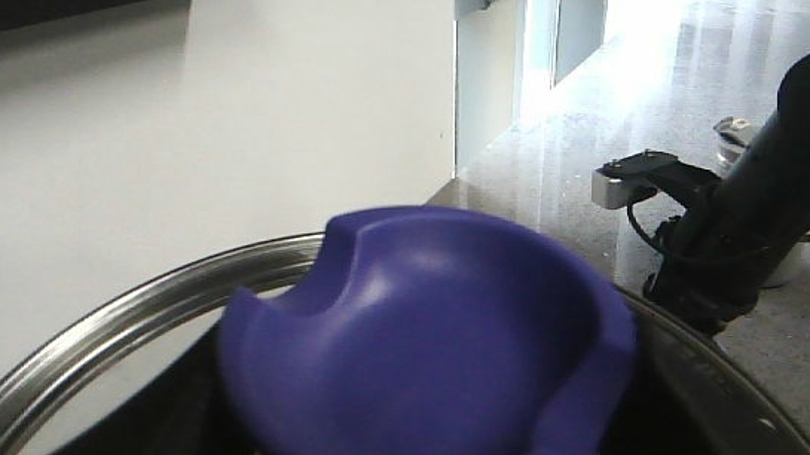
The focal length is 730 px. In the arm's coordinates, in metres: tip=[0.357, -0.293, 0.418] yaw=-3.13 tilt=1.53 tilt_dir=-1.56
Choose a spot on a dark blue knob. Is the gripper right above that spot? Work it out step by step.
Dark blue knob: at (427, 363)
Going straight down, the gripper lands at: (434, 366)
Gap right in the picture ≈ 0.000 m
Gap up in the picture ≈ -0.010 m
Picture right, in the arm's axes = (cos(yaw), sin(yaw)) = (cos(-3.13), sin(-3.13)) = (-1.000, -0.012)
Picture up, in the arm's axes = (-sin(yaw), cos(yaw)) = (0.012, -1.000)
Move = gap right × picture right + gap up × picture up = 0.000 × (-1.000, -0.012) + (-0.010) × (0.012, -1.000) = (0.000, 0.010) m
Target = tip + move = (0.357, -0.293) + (0.000, 0.010) = (0.357, -0.283) m
Distance to move = √(0.000² + 0.010²) = 0.010 m
Lined up (within 0.02 m)? 0.010 < 0.02, so yes
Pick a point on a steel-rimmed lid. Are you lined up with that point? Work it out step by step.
Steel-rimmed lid: at (100, 335)
Going straight down, the gripper lands at: (434, 366)
Gap right in the picture ≈ -0.076 m
Gap up in the picture ≈ 0.046 m
Picture right, in the arm's axes = (cos(yaw), sin(yaw)) = (cos(-3.13), sin(-3.13)) = (-1.000, -0.012)
Picture up, in the arm's axes = (-sin(yaw), cos(yaw)) = (0.012, -1.000)
Move = gap right × picture right + gap up × picture up = -0.076 × (-1.000, -0.012) + 0.046 × (0.012, -1.000) = (0.077, -0.045) m
Target = tip + move = (0.357, -0.293) + (0.077, -0.045) = (0.434, -0.338) m
Distance to move = √(0.077² + (-0.045)²) = 0.089 m
Lined up (within 0.02 m)? 0.089 ≥ 0.02, so no
